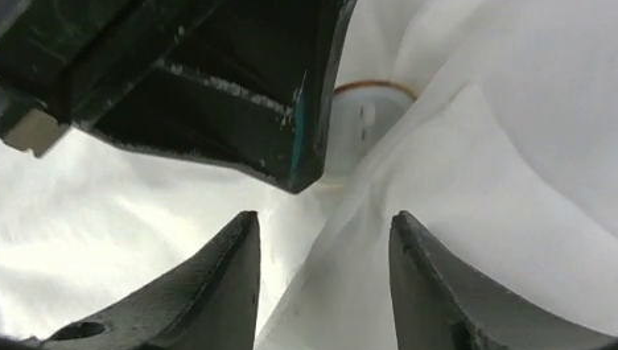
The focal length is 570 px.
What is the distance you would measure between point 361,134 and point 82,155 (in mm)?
122

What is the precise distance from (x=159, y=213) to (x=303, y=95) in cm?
10.0

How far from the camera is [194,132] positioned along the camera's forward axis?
14.1 centimetres

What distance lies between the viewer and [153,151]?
0.430 feet

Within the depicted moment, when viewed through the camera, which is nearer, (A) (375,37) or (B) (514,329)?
(B) (514,329)

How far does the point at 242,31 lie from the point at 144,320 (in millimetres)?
67

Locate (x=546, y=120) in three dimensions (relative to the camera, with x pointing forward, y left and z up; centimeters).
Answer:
(16.8, -7.1, 1.6)

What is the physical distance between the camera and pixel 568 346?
0.066 meters

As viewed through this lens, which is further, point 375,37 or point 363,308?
point 375,37

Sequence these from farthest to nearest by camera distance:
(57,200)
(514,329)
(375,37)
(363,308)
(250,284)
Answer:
1. (57,200)
2. (375,37)
3. (363,308)
4. (250,284)
5. (514,329)

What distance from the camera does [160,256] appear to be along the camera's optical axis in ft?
0.707

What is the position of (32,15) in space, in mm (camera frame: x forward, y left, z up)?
(81, 39, 23)

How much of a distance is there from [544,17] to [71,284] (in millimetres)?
196

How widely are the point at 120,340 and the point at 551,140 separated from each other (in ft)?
0.451

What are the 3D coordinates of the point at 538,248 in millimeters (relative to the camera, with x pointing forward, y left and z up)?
(155, -63, -20)

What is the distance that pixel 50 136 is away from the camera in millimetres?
92

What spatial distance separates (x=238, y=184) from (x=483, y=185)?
0.091 meters

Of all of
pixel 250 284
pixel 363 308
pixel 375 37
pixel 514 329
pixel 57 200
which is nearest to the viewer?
pixel 514 329

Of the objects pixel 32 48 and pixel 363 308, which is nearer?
pixel 32 48

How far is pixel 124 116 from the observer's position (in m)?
0.123

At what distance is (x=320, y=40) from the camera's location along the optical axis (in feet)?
0.421

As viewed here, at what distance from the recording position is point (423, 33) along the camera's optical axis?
185 mm

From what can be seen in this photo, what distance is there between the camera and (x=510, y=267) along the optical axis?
0.155m
